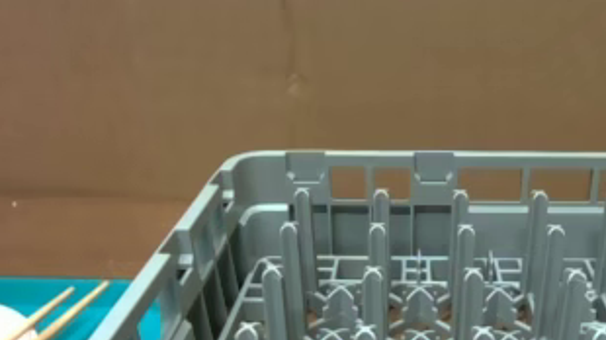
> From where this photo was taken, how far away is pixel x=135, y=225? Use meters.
0.621 meters
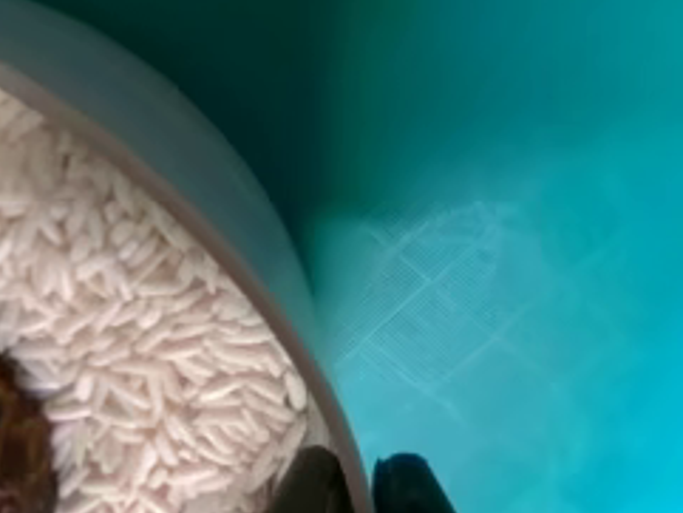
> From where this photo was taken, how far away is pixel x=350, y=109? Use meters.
0.113 meters
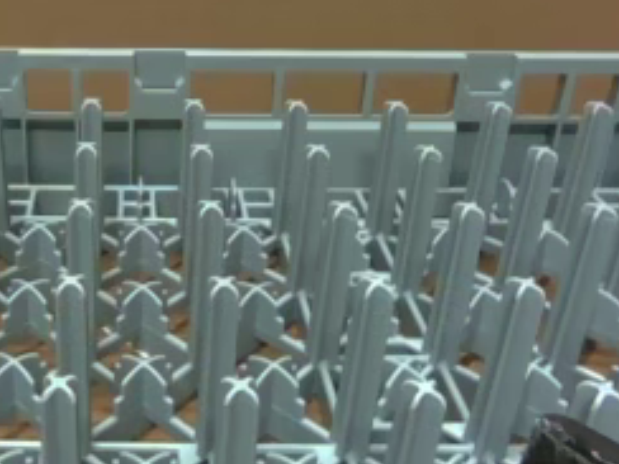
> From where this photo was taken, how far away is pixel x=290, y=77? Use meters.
0.512 meters
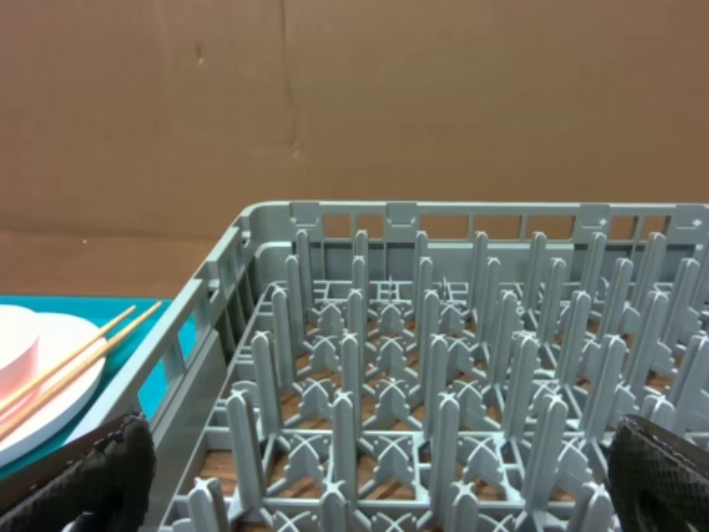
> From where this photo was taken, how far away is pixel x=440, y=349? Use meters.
0.286 meters
